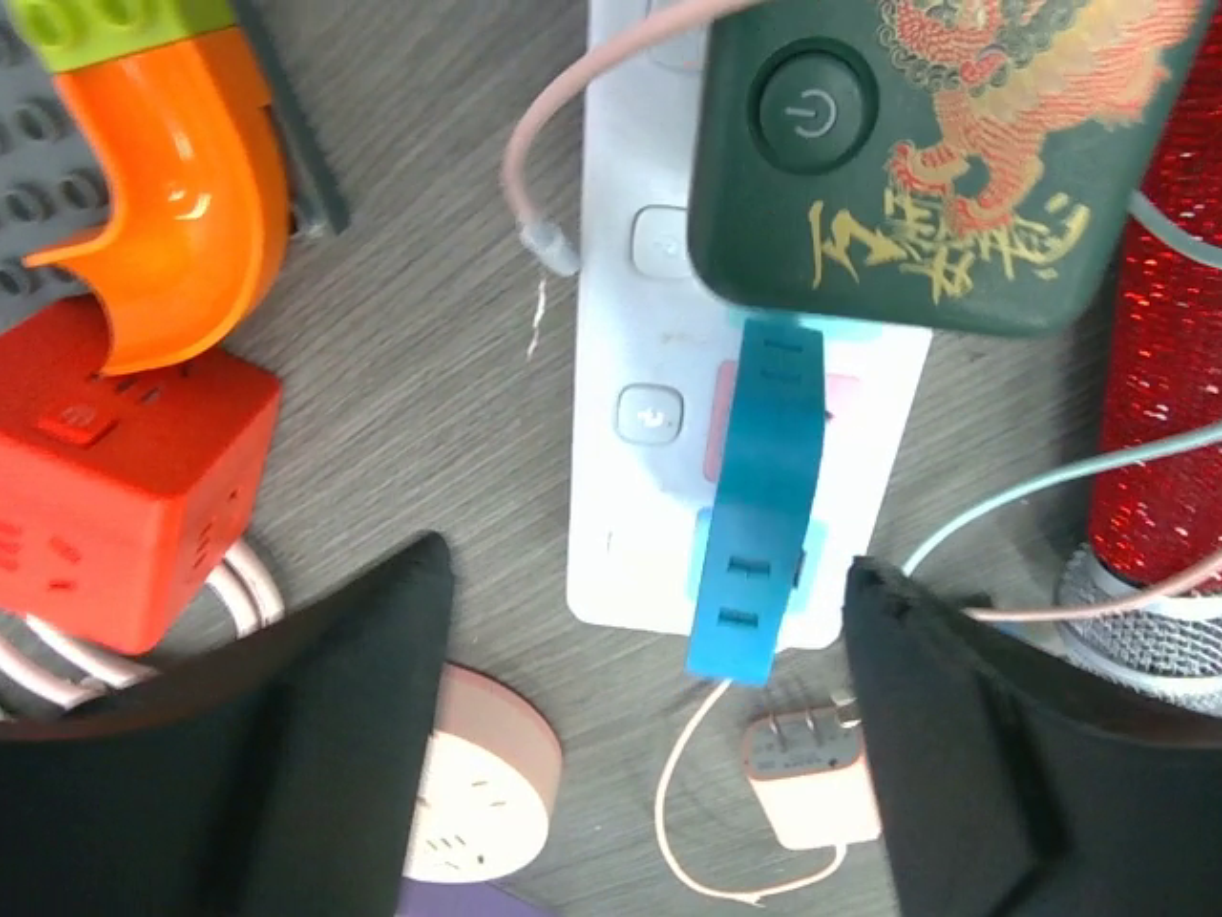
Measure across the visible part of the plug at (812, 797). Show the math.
Real span ≈ 5.2 cm
Opposite edges: (794, 711), (823, 847)
Span in pixels = √((823 - 794)² + (847 - 711)²) = 139 px
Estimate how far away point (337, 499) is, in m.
0.258
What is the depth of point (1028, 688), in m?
0.082
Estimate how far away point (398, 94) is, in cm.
18.7
